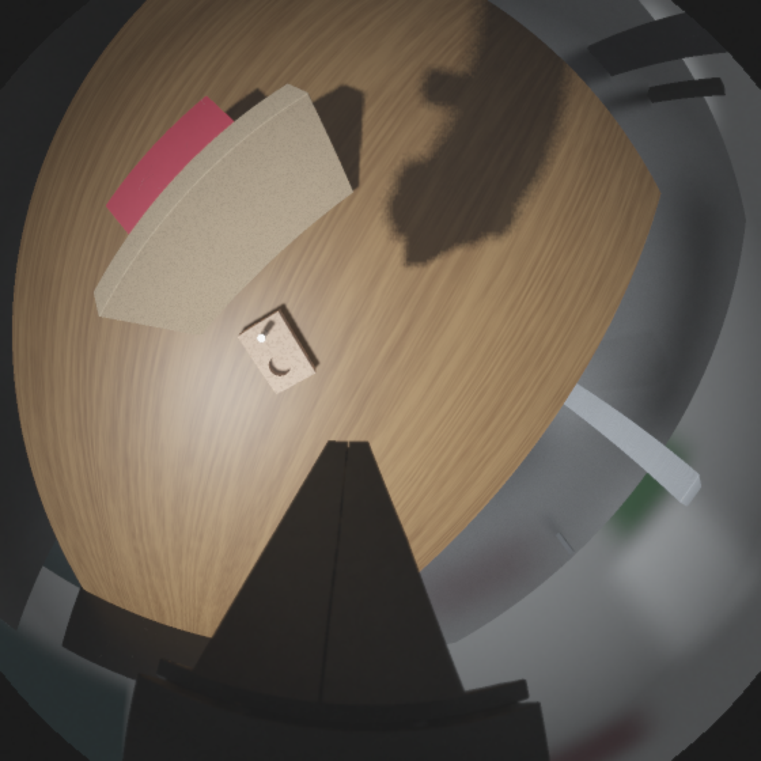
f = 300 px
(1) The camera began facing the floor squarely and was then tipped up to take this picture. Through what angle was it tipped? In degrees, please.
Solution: 27
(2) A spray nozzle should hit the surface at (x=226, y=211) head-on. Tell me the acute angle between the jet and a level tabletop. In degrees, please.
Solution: 33
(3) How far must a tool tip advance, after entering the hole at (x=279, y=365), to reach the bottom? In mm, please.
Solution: 6
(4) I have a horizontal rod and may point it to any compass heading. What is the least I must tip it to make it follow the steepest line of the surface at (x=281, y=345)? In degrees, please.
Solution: 0
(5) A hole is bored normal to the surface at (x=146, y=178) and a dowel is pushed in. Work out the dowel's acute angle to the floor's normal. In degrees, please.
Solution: 0
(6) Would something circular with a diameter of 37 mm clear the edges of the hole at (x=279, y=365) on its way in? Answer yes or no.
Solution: No.
